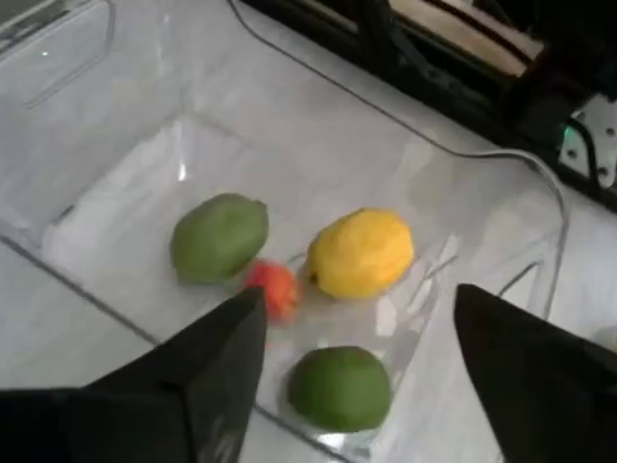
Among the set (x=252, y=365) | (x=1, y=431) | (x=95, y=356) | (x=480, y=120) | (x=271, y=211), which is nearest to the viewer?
(x=1, y=431)

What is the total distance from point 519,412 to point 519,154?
342 millimetres

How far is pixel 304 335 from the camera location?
0.859ft

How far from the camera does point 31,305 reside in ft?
0.78

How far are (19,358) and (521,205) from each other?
1.225 feet

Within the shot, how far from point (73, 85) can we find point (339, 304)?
0.842 ft

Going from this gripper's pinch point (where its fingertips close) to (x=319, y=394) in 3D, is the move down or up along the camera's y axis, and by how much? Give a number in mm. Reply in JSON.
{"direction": "down", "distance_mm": 60}

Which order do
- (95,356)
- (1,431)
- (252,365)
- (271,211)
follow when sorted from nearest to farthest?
(1,431), (252,365), (95,356), (271,211)

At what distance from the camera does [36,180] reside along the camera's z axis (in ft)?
0.90

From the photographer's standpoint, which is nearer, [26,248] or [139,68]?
[26,248]

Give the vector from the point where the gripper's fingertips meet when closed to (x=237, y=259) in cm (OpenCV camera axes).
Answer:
(-5.5, -0.3, 13.4)

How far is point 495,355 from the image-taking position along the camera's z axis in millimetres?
85

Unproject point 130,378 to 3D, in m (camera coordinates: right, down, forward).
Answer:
(-0.026, 0.022, 0.062)

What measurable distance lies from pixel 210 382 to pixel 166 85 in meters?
0.32

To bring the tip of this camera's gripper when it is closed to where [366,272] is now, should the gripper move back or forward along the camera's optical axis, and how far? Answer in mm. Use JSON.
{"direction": "forward", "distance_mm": 130}

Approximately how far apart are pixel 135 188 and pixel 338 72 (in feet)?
0.69

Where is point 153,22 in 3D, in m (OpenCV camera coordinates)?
(-0.135, -0.183, 0.366)

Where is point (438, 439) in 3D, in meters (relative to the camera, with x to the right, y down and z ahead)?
(0.079, 0.126, 0.248)

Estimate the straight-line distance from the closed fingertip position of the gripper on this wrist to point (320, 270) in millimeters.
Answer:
132

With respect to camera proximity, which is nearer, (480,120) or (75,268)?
(75,268)

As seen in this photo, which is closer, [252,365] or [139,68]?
[252,365]

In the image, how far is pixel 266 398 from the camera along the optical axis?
24.0 centimetres

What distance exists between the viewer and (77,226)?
10.45 inches

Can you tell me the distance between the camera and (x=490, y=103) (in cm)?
37.7

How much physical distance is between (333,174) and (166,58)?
0.562 ft

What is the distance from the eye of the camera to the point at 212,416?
0.226 feet

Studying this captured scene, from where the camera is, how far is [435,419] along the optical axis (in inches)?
9.97
